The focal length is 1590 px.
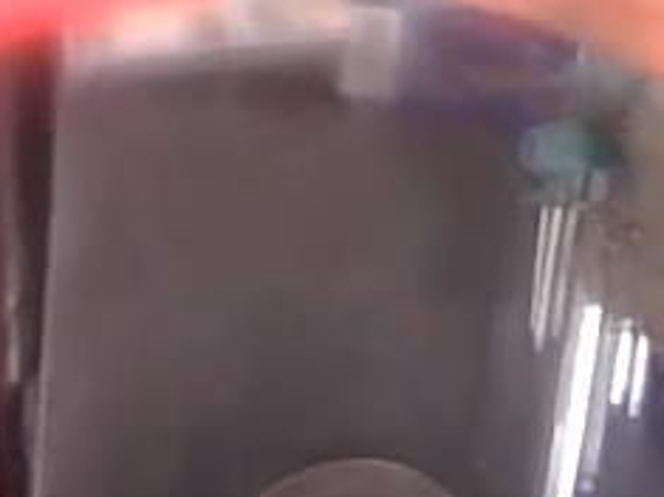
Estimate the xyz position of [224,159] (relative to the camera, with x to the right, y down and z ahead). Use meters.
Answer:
(-0.037, -0.031, 0.557)

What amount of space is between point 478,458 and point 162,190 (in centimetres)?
15.2

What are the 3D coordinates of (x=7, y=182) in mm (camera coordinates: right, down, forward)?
(-114, -23, 562)

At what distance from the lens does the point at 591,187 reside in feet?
1.83

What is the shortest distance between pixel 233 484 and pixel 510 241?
0.435 feet

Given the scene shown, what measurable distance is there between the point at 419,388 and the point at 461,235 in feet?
0.19

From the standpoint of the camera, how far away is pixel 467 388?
1.901 ft

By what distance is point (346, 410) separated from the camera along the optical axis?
1.893 ft

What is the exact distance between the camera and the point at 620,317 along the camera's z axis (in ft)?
1.90

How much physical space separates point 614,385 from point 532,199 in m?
0.09

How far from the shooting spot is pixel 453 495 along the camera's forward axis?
0.58 m

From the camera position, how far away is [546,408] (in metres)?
0.58

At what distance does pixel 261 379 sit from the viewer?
57.0 centimetres

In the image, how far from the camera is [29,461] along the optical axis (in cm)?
57.1

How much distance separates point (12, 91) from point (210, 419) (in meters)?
0.13

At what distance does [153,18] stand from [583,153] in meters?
0.16

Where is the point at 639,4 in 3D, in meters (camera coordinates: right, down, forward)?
(0.070, -0.055, 0.361)

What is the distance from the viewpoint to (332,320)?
1.875ft
